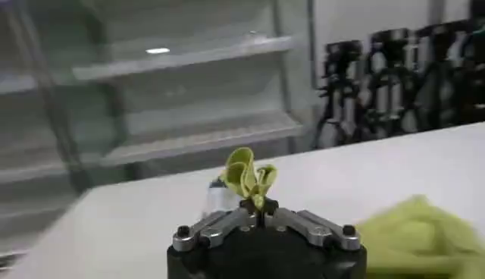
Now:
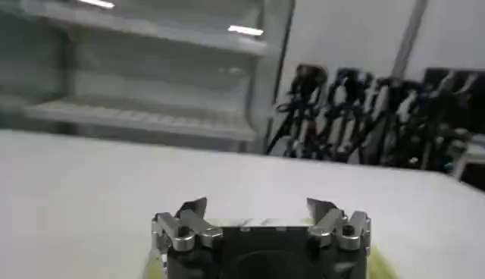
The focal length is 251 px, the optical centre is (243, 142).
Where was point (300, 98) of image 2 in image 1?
[337, 77]
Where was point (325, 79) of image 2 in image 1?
[358, 50]
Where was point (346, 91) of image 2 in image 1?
[384, 56]
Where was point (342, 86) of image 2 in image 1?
[377, 52]
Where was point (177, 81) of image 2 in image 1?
[213, 97]
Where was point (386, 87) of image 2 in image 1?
[426, 37]
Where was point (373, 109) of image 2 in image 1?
[417, 64]
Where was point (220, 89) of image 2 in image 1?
[255, 93]
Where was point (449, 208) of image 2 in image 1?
out of view
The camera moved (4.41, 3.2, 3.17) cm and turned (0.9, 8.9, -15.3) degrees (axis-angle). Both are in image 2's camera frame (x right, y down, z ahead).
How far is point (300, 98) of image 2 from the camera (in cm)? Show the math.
Same point in image 1: (337, 77)
Lens distortion: small
Without the rotation = (337, 77) rotated by (-0.9, -8.9, 15.3) degrees = (307, 105)
Parallax in x = 307 − 300 = 7 px, too small to triangulate
Depth ≈ 124.9 cm
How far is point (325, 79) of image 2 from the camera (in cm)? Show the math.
Same point in image 1: (358, 50)
Lens distortion: small
Without the rotation = (358, 50) rotated by (-0.9, -8.9, 15.3) degrees = (332, 86)
Parallax in x = 332 − 325 = 7 px, too small to triangulate
Depth ≈ 108.8 cm
